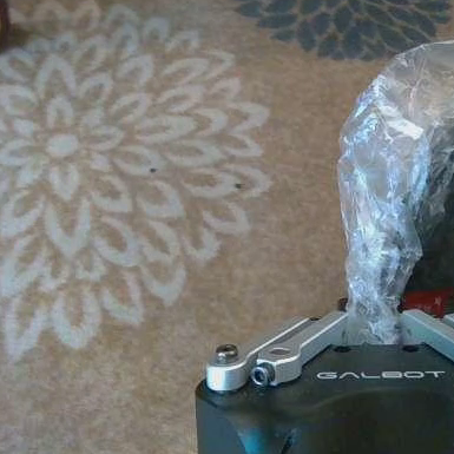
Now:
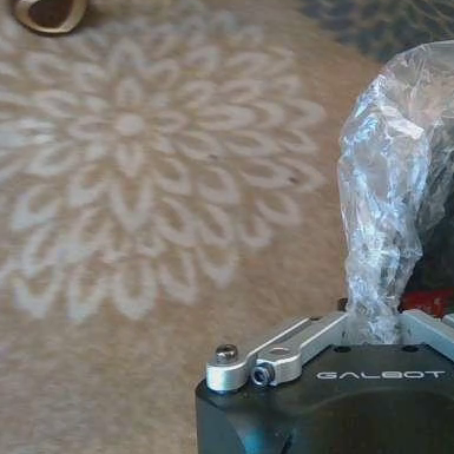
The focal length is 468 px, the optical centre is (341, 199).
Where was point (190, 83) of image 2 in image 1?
[125, 96]
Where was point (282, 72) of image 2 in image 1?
[222, 76]
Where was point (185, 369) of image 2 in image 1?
[135, 395]
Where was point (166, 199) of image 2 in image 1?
[106, 219]
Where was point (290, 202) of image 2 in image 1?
[237, 209]
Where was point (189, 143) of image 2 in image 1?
[127, 158]
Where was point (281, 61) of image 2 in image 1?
[220, 65]
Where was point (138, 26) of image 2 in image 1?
[66, 41]
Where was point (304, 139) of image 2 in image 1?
[249, 143]
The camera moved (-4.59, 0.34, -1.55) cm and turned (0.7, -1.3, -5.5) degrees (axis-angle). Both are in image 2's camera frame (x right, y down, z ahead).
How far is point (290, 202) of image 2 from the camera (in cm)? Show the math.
Same point in image 1: (237, 209)
Lens distortion: small
With the camera's turn undone = (237, 209) rotated by (-0.7, 1.3, 5.5) degrees = (247, 205)
Shift in x = 247 - 290 = -43 px
Pixels from centre = 247 - 341 = -94 px
Depth = (focal length × move right - pixels from centre × move ahead) / shift = (468 × (-4.59) - (-94) × (-1.55)) / (-43) = (-2148.12 - 145.7) / (-43) = -2293.82 / (-43) = 53.3 cm
